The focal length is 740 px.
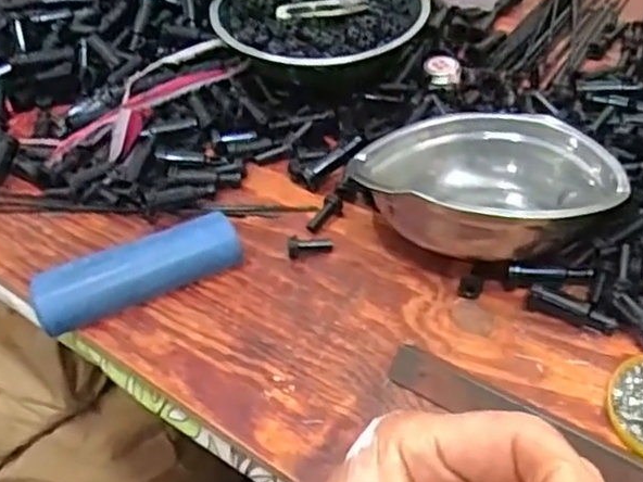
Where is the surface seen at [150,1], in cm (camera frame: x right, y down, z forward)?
(-20.1, -28.3, 87.7)

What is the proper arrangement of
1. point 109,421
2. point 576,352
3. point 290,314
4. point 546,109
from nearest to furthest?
1. point 576,352
2. point 290,314
3. point 546,109
4. point 109,421

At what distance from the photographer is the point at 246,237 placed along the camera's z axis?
25.62 inches

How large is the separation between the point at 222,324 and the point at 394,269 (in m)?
0.147

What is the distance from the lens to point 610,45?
2.721ft

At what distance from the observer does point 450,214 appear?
57.1 centimetres

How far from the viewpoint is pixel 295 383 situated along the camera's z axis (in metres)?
0.535

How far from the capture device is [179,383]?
53.9 cm

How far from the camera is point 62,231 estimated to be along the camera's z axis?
0.696 metres

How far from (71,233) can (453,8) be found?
546 mm

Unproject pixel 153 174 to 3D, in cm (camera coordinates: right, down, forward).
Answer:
(-15.8, -6.4, 71.0)

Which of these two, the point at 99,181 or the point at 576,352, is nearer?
the point at 576,352

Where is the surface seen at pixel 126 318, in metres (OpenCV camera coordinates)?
(-0.154, 0.062, 0.600)

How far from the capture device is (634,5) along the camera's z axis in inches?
35.66

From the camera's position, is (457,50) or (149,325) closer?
(149,325)

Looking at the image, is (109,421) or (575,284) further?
(109,421)

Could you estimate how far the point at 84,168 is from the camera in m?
0.747

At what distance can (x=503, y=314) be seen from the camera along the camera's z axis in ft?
1.853

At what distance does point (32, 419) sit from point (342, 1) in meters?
0.637

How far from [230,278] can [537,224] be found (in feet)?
0.830

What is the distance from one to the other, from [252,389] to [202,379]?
3.9 cm

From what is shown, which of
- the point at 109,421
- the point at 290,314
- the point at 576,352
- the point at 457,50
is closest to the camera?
the point at 576,352

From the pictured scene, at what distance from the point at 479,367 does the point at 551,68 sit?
412 mm
